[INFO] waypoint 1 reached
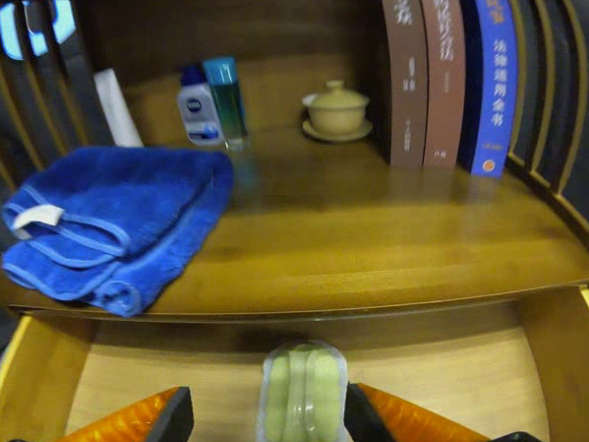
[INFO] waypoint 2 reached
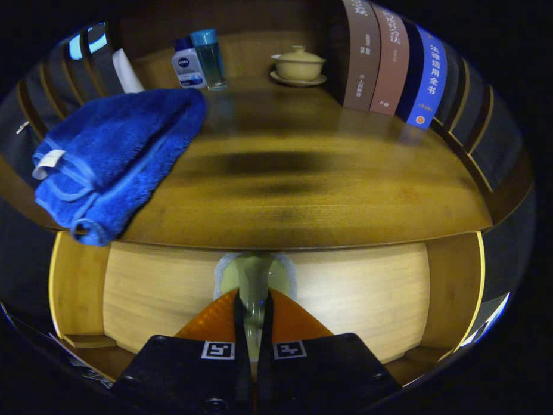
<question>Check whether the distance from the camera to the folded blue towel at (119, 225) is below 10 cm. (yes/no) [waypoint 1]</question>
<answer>No</answer>
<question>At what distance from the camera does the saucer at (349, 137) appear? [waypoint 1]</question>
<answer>~37.5 cm</answer>
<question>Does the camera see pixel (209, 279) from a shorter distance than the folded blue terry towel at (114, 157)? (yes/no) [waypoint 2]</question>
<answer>No</answer>
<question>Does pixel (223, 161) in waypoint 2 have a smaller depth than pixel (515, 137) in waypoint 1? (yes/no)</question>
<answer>Yes</answer>
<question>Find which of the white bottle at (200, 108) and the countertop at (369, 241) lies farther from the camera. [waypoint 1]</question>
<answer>The white bottle</answer>
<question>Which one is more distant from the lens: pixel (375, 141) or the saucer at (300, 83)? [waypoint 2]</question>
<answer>The saucer at (300, 83)</answer>
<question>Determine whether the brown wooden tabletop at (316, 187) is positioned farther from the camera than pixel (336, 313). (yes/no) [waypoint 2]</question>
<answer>No</answer>
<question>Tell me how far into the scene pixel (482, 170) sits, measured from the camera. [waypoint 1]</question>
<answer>~30.5 cm</answer>
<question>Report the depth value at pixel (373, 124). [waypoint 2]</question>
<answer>~18.4 cm</answer>
